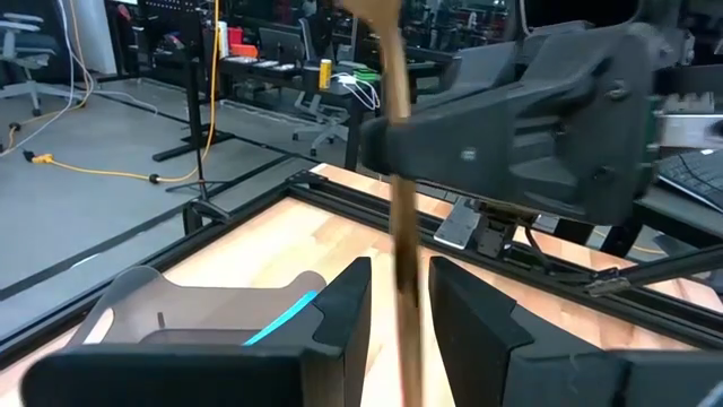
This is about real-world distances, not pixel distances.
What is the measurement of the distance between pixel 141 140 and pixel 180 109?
85.5 cm

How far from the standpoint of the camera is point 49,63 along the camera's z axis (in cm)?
318.6

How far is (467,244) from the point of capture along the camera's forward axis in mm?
581

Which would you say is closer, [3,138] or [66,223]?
[66,223]

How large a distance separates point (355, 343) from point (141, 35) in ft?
9.312

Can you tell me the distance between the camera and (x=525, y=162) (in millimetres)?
100

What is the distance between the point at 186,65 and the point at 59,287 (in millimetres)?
1450

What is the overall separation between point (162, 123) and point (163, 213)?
1.585 meters

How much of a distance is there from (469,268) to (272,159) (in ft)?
8.422

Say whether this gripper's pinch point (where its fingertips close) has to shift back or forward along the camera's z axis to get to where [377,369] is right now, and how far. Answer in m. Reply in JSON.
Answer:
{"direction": "forward", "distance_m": 0.274}

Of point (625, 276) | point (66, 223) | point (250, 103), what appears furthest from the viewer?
point (250, 103)

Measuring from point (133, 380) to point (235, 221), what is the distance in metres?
0.564

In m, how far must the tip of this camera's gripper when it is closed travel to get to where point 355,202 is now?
0.573

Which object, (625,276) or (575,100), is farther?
(625,276)

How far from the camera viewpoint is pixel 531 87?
0.103 metres

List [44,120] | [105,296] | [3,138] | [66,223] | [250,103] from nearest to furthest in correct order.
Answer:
1. [105,296]
2. [66,223]
3. [3,138]
4. [44,120]
5. [250,103]

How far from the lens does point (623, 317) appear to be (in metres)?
0.498

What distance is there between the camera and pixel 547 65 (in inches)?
4.69

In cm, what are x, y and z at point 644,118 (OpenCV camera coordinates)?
(8.0, -2.6, 10.4)

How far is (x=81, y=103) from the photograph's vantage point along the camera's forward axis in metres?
3.443

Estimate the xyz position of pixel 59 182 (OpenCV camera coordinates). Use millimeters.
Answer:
(-1857, -150, 2196)

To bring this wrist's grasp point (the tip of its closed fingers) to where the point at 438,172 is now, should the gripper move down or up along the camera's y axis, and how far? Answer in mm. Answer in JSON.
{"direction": "up", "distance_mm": 28}

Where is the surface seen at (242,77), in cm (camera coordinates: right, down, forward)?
(-78.2, -82.7, 232.3)

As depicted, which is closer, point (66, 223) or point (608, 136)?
point (608, 136)

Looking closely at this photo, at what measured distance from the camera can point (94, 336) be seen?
1.017 feet

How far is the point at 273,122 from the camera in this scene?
3.737 meters

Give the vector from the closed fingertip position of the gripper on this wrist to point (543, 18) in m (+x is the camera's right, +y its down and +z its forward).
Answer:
(0.066, -0.099, 0.044)
